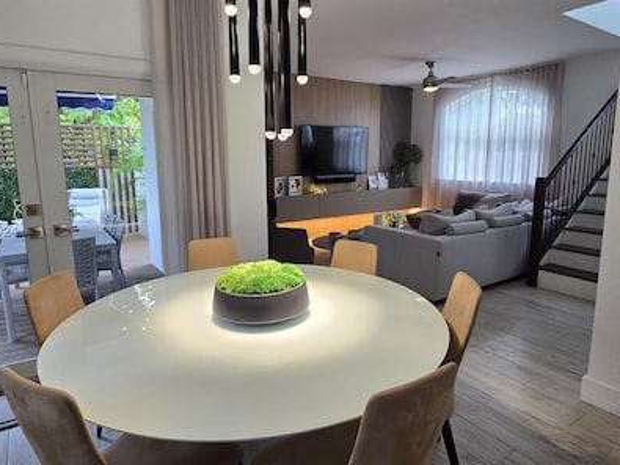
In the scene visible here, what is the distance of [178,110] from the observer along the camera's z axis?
9.50ft

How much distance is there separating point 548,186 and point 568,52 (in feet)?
6.63

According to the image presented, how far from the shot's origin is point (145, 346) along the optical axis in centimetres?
150

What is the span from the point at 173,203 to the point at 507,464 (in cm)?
249

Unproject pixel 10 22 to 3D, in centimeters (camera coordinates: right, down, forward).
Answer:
(-164, -115, 242)

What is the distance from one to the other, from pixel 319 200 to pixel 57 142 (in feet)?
15.3

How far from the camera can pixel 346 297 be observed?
2020 millimetres

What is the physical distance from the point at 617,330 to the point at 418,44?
12.4 feet

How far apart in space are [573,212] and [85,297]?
5.09m

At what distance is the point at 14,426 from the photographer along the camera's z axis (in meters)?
2.35

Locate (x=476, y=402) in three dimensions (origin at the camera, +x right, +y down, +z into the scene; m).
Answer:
(0.97, 0.99, 2.51)

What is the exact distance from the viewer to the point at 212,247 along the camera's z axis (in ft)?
9.50

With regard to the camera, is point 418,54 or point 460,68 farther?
point 460,68

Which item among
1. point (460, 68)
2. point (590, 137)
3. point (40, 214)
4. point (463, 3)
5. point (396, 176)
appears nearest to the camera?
point (40, 214)

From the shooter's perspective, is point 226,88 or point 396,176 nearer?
point 226,88

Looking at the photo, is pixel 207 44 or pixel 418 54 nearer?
pixel 207 44

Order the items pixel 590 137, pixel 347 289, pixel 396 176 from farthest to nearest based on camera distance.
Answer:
pixel 396 176, pixel 590 137, pixel 347 289

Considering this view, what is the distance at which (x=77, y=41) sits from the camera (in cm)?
262

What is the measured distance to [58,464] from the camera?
1.14 m

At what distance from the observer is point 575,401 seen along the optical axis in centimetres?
252

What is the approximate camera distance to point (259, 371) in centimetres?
134

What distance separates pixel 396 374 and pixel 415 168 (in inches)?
302

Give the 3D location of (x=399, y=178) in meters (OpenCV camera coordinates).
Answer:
(1.76, -1.06, 8.53)
